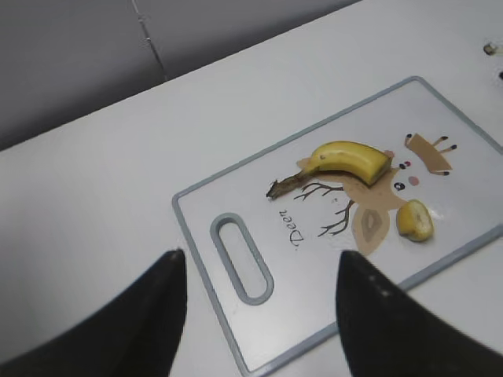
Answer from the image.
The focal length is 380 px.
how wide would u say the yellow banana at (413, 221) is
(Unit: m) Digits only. 0.032
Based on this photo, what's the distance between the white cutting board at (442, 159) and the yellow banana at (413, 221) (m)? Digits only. 0.102
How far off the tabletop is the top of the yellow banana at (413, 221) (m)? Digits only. 0.026
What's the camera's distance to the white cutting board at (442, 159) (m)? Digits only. 0.447
